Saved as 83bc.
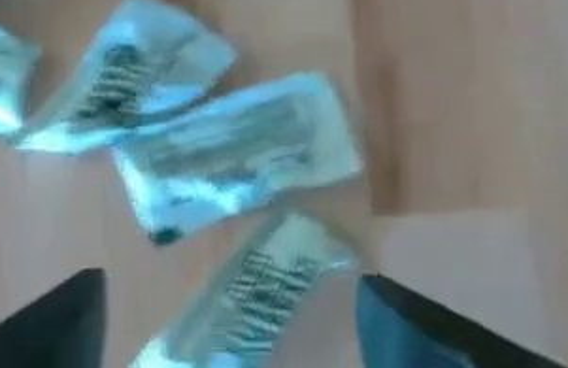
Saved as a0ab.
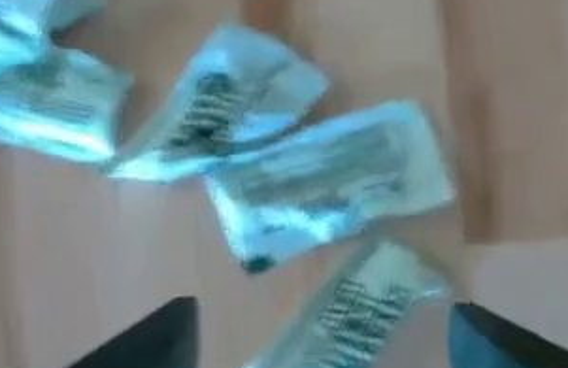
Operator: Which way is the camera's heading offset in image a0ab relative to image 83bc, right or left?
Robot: left
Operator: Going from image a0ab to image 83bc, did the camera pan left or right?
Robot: right
